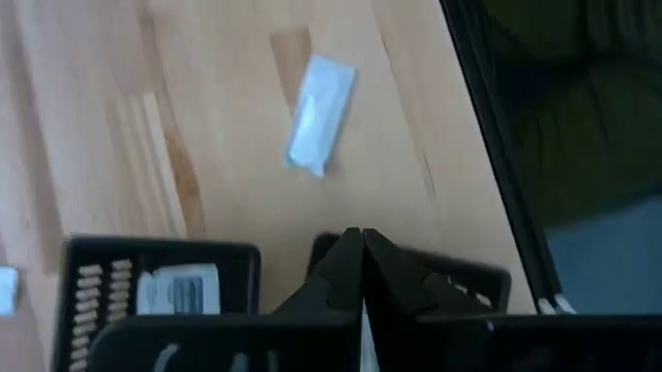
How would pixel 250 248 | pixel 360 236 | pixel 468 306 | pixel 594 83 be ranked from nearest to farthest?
pixel 468 306
pixel 360 236
pixel 250 248
pixel 594 83

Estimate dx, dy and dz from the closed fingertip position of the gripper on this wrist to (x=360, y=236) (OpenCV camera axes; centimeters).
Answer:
(-0.2, -0.5, -1.1)

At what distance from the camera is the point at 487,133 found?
25.1 centimetres

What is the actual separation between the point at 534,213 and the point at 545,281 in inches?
1.99

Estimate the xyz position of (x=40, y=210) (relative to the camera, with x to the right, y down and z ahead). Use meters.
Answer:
(-0.216, 0.016, 0.244)

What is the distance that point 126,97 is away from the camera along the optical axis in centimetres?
25.1

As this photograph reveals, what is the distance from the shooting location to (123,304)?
0.222m

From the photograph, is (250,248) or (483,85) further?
(483,85)

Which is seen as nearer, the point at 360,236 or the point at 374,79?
the point at 360,236

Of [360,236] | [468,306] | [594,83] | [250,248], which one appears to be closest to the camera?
[468,306]

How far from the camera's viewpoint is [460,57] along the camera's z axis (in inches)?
10.04

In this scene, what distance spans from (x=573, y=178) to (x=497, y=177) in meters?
0.293

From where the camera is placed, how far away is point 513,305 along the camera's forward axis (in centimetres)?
24.4

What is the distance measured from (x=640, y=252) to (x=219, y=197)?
1.119 m

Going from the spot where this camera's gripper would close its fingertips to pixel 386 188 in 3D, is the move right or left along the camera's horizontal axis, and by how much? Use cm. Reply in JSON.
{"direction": "right", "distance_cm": 2.9}

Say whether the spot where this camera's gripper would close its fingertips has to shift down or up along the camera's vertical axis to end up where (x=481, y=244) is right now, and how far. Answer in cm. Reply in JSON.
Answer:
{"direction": "down", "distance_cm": 2.2}

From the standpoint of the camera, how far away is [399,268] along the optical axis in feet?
0.252

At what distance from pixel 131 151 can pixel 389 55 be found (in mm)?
207

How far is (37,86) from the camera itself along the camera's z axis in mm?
251

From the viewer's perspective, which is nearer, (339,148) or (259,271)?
(259,271)

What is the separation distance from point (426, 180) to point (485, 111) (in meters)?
0.070

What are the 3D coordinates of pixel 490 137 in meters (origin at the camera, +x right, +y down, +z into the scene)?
(0.118, -0.038, 0.251)

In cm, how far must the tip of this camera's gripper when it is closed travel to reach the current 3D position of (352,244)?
1.9

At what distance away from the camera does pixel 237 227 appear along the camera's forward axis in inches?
9.65

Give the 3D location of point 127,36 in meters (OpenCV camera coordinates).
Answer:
(-0.158, -0.117, 0.255)

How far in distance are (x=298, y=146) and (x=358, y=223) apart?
0.072m

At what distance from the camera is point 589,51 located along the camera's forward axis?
47.1 cm
